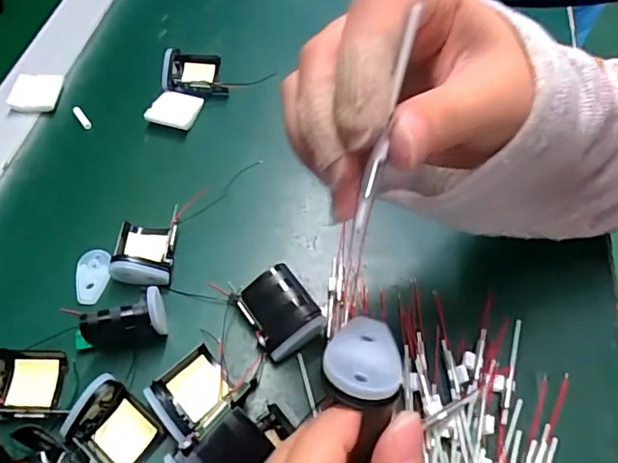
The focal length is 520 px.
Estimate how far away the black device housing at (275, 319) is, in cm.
28.5
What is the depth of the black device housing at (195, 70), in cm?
40.6
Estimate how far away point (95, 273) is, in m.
0.317
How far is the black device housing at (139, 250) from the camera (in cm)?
31.8
